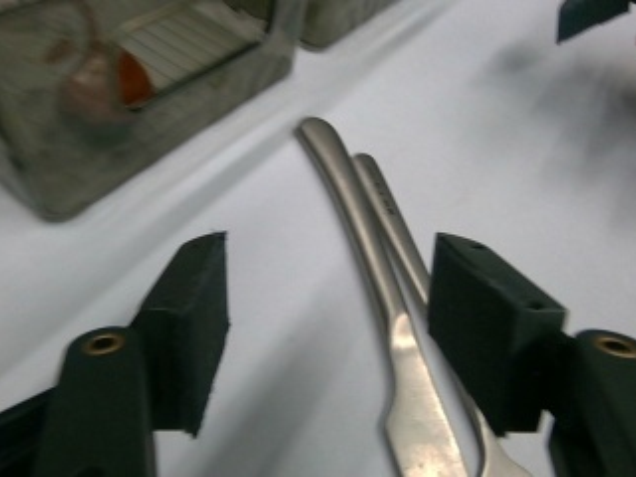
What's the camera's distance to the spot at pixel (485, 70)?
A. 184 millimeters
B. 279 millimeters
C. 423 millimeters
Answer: B
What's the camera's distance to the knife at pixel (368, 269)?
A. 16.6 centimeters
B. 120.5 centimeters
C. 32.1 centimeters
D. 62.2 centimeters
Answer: A
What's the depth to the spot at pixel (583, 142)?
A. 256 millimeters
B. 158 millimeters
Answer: A
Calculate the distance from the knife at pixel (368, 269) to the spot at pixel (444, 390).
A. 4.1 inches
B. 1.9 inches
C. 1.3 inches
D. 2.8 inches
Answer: B
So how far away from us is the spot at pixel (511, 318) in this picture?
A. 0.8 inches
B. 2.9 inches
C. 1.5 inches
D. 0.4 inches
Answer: B
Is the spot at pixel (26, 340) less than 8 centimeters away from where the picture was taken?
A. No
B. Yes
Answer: A
